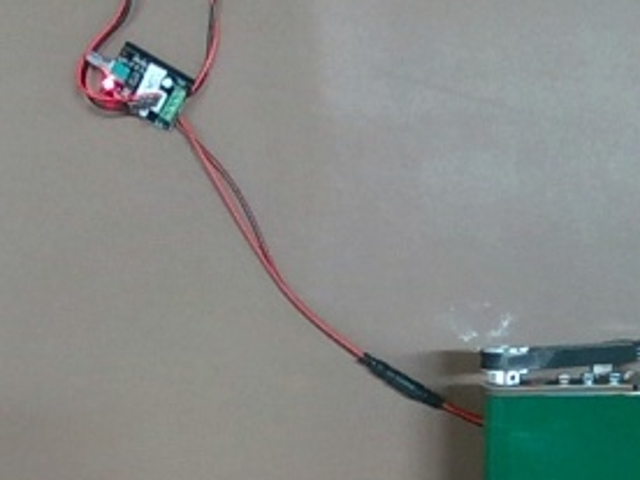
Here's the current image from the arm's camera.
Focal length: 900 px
How far away does point [28, 307] sit from the point where this was shot?
=> 55.9 cm
Point [353, 149] — depth?
=> 58.3 cm
From this vantage point, how far off is point [233, 476]?
=> 57.1 cm
Report the depth value at point [158, 321].
=> 56.8 cm
Tell me the distance from the viewpoint to point [105, 314].
=> 56.4 cm
Depth of point [383, 137] from the viewer?
=> 58.5 cm
